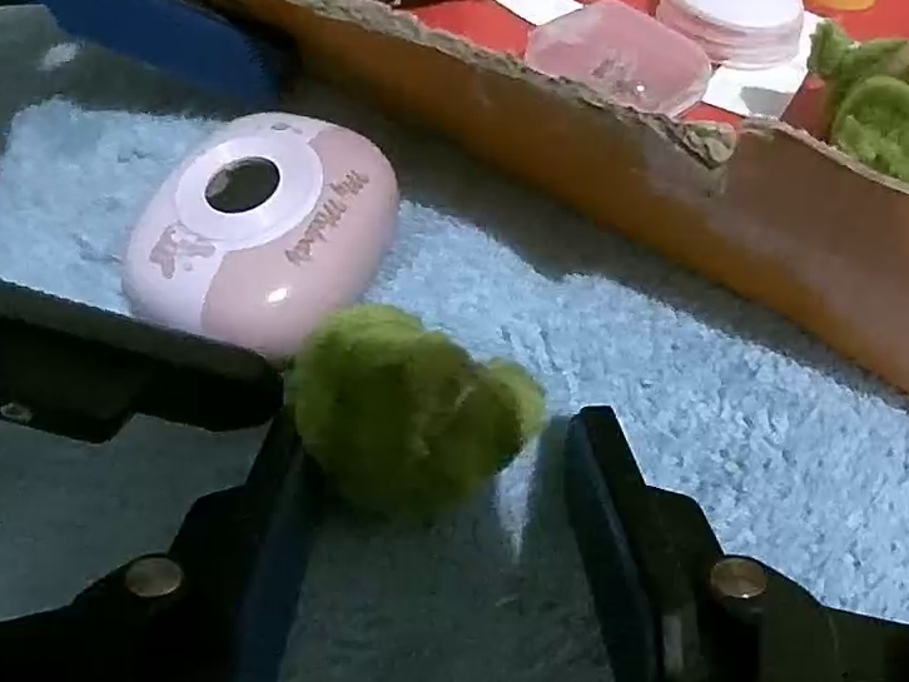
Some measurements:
**Question:** Relative to the lilac rounded gadget seen at (274, 222), is the green fuzzy ball seen at (400, 414) up or down in the image?
**Answer:** down

**Question:** Considering only width, is the green fuzzy ball seen at (400, 414) narrow enough to pass between fingers opened to 0.02 meters? Yes or no?
**Answer:** no

